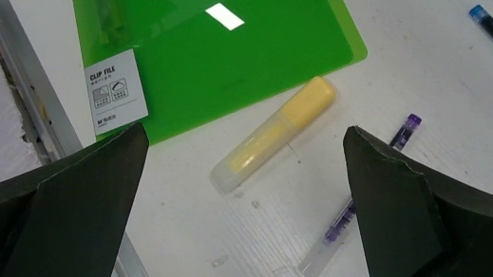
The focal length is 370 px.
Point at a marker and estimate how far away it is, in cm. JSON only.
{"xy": [322, 251], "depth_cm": 27.1}
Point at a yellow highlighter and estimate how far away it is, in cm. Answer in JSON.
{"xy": [315, 97], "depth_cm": 28.7}
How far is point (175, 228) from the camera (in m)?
0.305
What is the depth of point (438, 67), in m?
0.285
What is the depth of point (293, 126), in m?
0.287
